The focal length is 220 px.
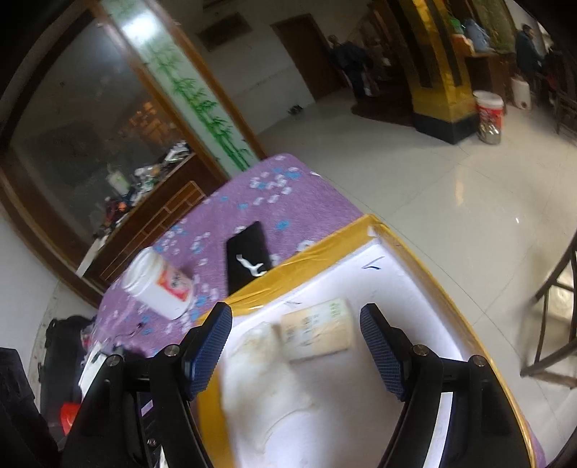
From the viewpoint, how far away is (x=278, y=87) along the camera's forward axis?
3.499 m

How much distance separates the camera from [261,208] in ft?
1.340

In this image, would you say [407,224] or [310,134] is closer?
[407,224]

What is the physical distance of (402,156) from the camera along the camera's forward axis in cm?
153.7

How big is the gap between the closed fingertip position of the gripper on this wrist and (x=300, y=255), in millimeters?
93

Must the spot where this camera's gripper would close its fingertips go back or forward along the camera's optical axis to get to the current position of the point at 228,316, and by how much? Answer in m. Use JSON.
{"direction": "back", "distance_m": 0.023}

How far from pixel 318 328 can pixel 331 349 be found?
0.91 inches

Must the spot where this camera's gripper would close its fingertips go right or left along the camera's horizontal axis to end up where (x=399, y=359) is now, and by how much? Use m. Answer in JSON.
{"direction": "right", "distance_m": 0.038}

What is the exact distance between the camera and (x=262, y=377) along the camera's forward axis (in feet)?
0.550

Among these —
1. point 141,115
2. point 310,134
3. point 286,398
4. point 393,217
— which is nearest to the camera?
point 286,398

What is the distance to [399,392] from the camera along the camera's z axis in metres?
0.060

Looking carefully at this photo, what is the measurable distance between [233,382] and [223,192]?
0.490 m

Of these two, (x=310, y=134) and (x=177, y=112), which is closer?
(x=177, y=112)

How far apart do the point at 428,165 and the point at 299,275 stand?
1.614 metres

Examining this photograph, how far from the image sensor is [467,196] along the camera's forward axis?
3.358ft

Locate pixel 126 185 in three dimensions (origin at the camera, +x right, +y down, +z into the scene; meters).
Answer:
(-1.013, -0.379, 1.016)

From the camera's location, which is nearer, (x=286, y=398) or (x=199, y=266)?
(x=286, y=398)

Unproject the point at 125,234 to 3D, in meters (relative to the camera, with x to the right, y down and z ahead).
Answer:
(-0.953, -0.078, 0.989)

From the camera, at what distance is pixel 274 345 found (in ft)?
0.598

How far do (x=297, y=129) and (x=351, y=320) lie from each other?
349.0cm

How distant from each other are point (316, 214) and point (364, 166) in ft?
5.261

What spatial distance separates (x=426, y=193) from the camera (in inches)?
47.29

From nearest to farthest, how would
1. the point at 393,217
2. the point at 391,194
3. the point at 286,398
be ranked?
the point at 286,398, the point at 393,217, the point at 391,194

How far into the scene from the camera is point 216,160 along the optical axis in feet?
3.550

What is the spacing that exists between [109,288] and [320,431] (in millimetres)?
858

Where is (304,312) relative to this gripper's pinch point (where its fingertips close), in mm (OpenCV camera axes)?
(8, 23, 68)

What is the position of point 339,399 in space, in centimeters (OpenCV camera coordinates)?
(3.7, 12.4, 14.8)
